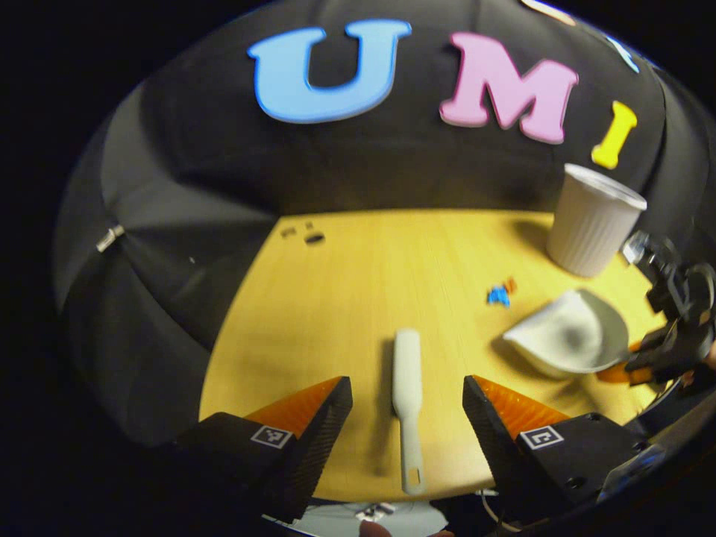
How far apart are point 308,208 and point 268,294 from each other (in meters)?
0.26

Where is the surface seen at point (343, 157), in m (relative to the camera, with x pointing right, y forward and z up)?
(-0.039, 0.438, 0.254)

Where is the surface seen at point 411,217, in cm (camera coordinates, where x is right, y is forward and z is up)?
(13.5, 59.2, 15.1)

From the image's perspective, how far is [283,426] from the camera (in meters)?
0.08

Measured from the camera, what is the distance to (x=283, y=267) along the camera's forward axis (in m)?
0.50

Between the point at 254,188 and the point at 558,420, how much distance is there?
623 mm

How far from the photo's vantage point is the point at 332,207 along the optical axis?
56.5 centimetres

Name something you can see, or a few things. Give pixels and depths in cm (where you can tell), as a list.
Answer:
- small broom [409, 403]
- wooden desktop [344, 298]: 42.8 cm

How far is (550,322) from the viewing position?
29.0cm

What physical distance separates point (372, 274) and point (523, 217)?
50.0 cm

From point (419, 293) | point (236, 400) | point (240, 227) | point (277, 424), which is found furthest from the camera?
point (240, 227)

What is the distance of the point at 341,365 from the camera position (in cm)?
32.8

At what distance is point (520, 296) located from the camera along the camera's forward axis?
367 mm

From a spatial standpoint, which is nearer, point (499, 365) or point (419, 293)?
point (499, 365)

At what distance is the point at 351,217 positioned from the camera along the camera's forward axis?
2.026 ft

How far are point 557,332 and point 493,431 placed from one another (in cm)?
33.4

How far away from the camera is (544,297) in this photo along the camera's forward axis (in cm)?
35.3

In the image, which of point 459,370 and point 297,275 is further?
point 297,275
